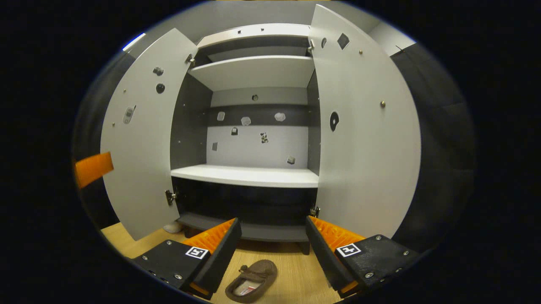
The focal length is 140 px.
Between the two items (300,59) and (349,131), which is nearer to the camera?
(349,131)

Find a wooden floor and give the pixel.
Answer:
[296, 283]

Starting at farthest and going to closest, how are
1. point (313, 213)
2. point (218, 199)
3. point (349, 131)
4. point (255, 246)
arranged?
point (218, 199) > point (255, 246) > point (313, 213) > point (349, 131)

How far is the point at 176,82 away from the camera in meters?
0.32

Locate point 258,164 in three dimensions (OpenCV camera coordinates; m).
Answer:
(-0.064, 0.048, 0.651)

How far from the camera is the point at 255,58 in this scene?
355mm

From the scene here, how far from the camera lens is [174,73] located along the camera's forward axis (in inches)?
11.12

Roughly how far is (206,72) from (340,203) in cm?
65.2

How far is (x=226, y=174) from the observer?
1.370ft

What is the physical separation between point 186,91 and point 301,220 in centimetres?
71.6

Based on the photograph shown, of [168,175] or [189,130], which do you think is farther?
[189,130]

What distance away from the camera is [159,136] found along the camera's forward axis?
30.3 centimetres

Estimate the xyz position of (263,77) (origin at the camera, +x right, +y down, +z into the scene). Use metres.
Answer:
(-0.033, -0.394, 0.504)

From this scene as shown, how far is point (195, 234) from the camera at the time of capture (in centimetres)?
42.1

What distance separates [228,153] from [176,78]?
46.9 cm

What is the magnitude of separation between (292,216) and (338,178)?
0.34 m

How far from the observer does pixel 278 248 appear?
1.321 ft

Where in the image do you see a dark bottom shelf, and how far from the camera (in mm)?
[254, 229], 369 mm

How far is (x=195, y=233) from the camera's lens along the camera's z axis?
1.387 feet
